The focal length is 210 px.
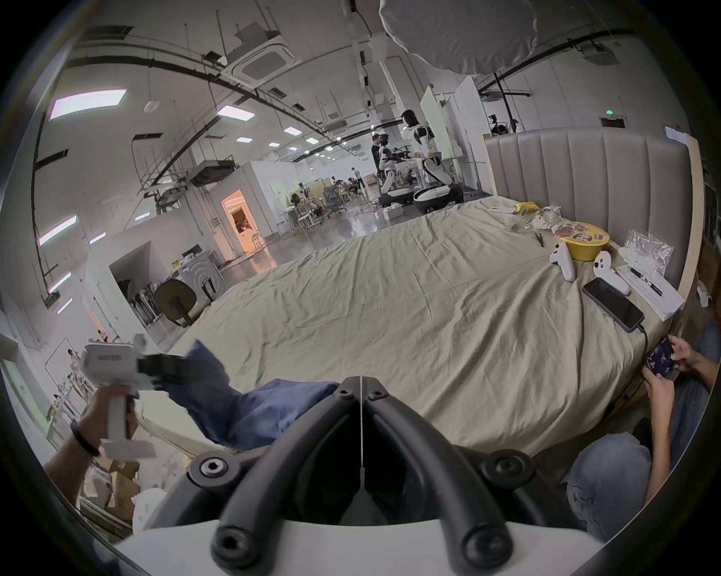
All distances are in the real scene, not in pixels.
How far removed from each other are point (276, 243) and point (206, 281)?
4812mm

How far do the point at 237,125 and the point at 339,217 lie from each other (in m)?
5.423

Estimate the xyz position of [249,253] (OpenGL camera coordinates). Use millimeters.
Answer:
(-3843, 1208, -6698)

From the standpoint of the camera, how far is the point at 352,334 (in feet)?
1.620

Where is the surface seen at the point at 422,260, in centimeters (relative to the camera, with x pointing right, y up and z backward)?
(20.4, 9.2, -68.6)

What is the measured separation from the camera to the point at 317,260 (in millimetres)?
1109

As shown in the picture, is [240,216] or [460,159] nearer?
[460,159]

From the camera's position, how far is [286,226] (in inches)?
276.60

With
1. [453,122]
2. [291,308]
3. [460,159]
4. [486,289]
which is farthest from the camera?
[460,159]

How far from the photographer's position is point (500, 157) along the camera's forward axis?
0.818 metres

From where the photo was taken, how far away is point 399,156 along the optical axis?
2.480 metres

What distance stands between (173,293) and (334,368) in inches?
72.89

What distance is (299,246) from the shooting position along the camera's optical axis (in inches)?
176.18

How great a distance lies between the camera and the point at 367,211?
5.099m

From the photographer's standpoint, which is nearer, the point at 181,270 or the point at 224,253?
the point at 181,270

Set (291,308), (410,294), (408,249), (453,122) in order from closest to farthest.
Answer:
(410,294)
(291,308)
(408,249)
(453,122)

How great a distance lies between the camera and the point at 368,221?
4.110 metres

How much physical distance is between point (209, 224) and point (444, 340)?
862.3cm

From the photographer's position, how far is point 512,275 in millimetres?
448

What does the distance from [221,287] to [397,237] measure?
275.5cm

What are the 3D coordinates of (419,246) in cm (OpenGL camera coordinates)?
(22.6, 15.9, -79.1)

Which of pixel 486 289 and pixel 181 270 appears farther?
pixel 181 270

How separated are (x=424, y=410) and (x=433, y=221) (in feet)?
3.064
